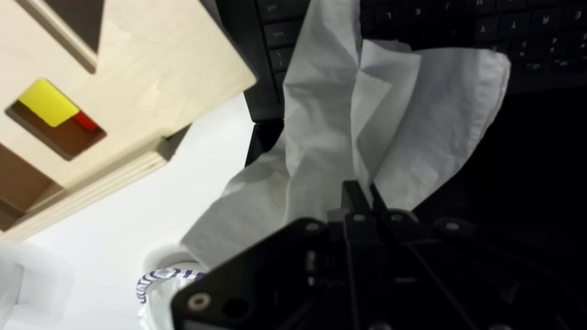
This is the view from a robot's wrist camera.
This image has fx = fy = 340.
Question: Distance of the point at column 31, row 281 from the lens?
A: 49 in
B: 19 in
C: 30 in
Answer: B

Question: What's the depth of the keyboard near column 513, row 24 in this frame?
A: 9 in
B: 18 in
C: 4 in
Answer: A

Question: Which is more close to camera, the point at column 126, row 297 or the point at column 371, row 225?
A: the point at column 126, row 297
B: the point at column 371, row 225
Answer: B

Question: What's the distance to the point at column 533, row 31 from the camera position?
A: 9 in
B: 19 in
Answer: A

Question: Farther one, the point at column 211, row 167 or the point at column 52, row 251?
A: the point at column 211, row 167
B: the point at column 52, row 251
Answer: B

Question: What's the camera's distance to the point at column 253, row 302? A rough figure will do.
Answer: 3 in

